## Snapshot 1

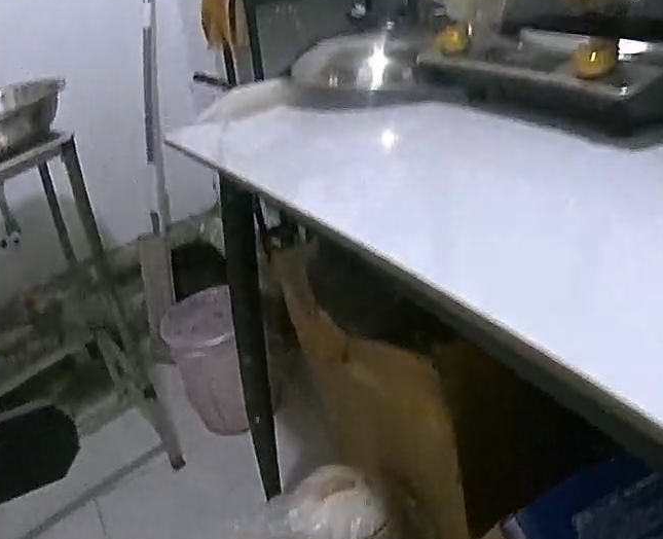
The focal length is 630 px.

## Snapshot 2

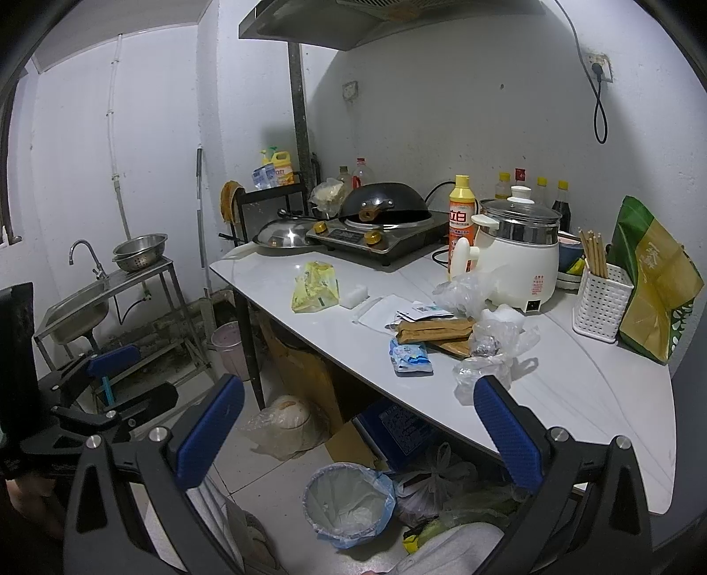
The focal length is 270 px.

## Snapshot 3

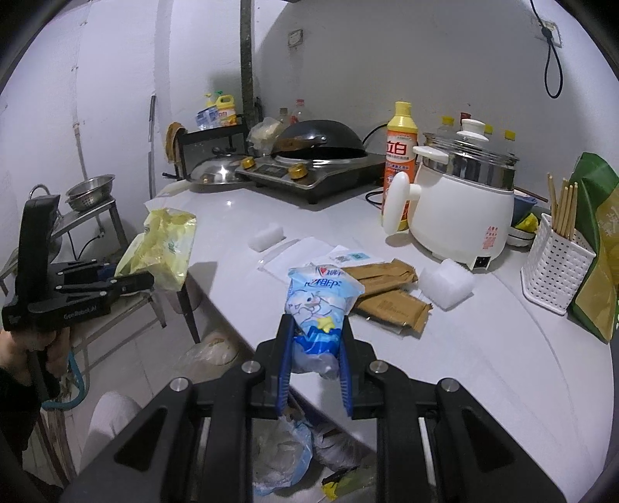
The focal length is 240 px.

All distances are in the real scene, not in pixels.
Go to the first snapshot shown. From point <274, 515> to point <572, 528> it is 481 millimetres.
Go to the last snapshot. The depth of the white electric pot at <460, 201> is 268 millimetres.
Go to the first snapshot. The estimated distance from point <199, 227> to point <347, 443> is 894 millimetres.
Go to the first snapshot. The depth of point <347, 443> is 1087 millimetres.
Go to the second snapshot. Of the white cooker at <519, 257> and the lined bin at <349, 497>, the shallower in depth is the white cooker.
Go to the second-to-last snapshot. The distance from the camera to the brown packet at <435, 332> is 385 millimetres.
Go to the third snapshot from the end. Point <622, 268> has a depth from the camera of 347 millimetres.
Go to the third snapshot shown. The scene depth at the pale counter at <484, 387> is 161 millimetres.
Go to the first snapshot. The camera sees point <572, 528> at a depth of 509 millimetres.
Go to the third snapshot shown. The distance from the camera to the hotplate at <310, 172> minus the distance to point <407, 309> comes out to 263 millimetres.
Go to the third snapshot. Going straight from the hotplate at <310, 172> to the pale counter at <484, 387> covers 491 millimetres.
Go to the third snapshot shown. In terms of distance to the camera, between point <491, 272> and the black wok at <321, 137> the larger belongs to the black wok at <321, 137>.
